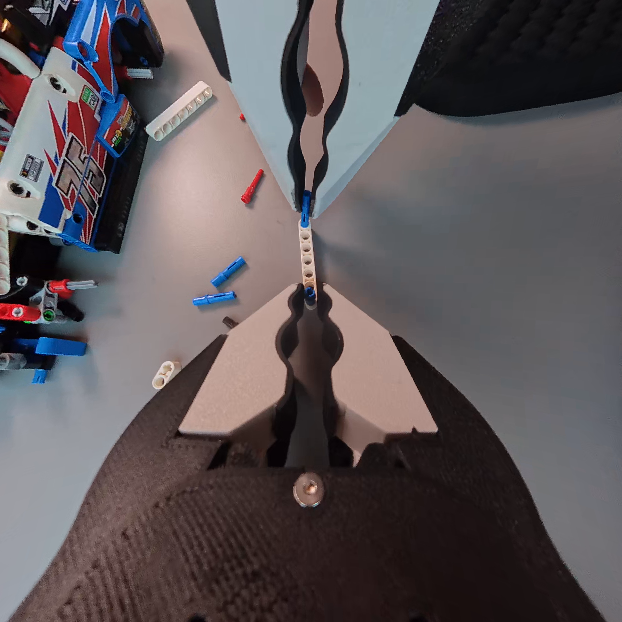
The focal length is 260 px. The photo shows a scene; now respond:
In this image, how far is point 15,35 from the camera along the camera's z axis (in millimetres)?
131

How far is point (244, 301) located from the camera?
6.15 inches

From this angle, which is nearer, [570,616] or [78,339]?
[570,616]

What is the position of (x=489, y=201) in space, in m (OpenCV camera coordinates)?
(0.113, -0.070, 0.166)

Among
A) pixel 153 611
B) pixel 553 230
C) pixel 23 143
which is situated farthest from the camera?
pixel 553 230

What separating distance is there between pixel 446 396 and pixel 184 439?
0.070 m

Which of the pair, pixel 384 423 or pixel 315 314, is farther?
pixel 315 314

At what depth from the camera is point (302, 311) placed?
0.429 feet

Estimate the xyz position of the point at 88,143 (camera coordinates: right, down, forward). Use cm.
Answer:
(-12.9, -9.8, 15.2)

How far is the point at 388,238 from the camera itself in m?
0.163

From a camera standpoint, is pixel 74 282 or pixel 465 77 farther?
pixel 465 77

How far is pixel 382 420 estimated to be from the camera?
2.64 inches

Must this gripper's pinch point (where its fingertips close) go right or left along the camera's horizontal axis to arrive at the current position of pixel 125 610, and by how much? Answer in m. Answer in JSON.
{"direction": "left", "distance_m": 0.026}

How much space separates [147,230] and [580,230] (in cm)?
27.0

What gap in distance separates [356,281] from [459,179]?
9.8 cm

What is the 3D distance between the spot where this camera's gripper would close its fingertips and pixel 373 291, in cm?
3.8

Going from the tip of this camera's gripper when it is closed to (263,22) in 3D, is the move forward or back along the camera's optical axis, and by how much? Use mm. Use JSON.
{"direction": "back", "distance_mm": 76}

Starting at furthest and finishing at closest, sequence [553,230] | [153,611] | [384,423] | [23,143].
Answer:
[553,230] > [23,143] > [384,423] > [153,611]

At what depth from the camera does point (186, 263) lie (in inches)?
6.40

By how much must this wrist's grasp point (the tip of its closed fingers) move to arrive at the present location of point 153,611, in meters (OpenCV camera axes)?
(-0.022, 0.057, -0.116)

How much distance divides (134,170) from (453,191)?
21.0 cm

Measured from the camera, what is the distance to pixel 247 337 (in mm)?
94

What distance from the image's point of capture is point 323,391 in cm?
14.3

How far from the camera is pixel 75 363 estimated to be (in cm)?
15.0

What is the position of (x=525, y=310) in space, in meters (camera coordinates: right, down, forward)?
(0.123, 0.000, 0.150)

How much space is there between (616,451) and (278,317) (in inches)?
7.23

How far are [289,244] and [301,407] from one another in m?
0.097
